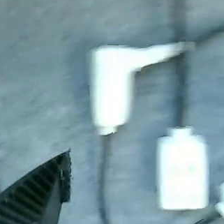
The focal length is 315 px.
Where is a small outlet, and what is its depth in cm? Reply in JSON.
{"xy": [183, 185], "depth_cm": 22.1}
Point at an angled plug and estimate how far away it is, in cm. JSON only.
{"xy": [113, 84], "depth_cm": 20.4}
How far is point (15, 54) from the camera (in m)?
0.237
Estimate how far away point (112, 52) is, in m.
0.200
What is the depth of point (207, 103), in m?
0.224
